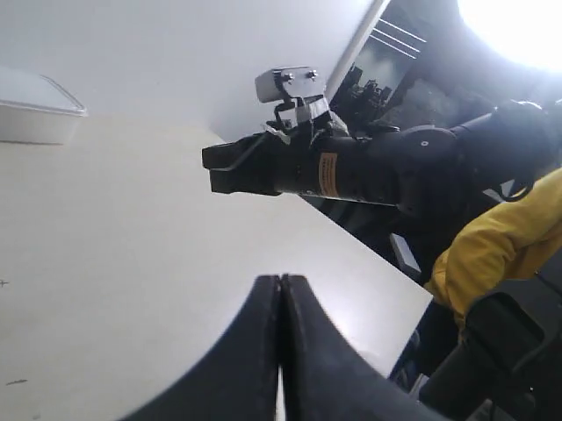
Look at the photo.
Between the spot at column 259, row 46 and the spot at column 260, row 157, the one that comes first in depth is the spot at column 260, row 157.
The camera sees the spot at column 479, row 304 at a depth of forty-nine centimetres.
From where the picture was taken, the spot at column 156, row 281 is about forty-nine centimetres away.
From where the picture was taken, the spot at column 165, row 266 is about fifty-three centimetres away.
